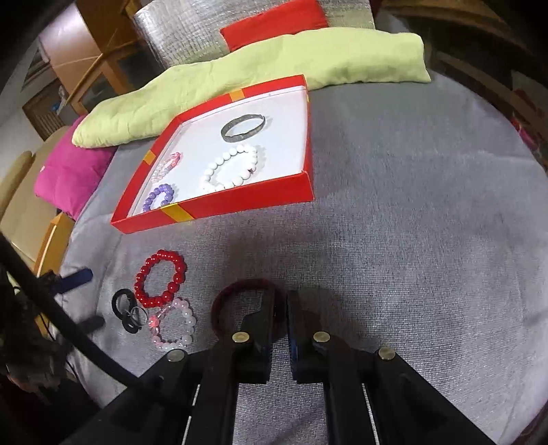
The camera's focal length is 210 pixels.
How much distance separates the camera from the green cushion seen at (260, 65) (metres)? A rough figure will do. Digits only.
0.29
Calculate the distance from the red box seen at (219, 208) to the green cushion seen at (260, 65). (in metres) A rough figure will do. Digits only.
0.33
Where along the depth axis is the red box seen at (219, 208), counting from the camera (metres)? A rough figure will do. Digits only.
0.18
How far from the camera would you say the point at (437, 137) is (metres)? A rough figure will do. Digits only.
0.17
What distance is the point at (279, 364) from the camera at (metres)? A rough figure will do. Digits only.
0.11
